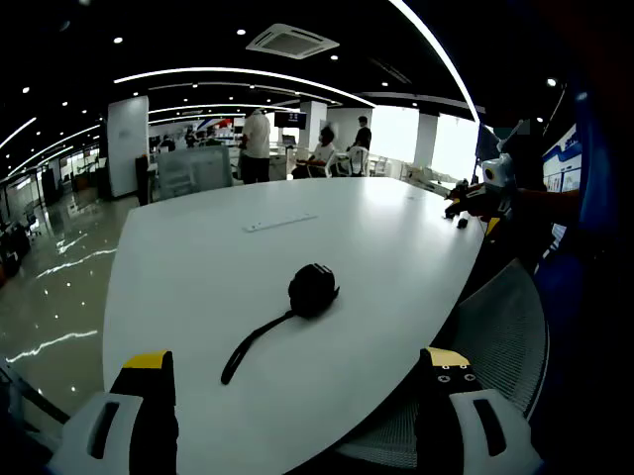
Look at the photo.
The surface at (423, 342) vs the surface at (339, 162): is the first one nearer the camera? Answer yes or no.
Yes.

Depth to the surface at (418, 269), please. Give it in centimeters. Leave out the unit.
53.3

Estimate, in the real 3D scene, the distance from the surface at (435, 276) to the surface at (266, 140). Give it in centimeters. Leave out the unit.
308.8

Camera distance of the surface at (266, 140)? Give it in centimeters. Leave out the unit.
286.3

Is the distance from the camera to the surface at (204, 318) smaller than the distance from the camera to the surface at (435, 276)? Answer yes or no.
Yes.

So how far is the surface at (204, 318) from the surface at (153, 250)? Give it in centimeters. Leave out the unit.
33.3

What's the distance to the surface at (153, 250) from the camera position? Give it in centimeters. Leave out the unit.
50.2

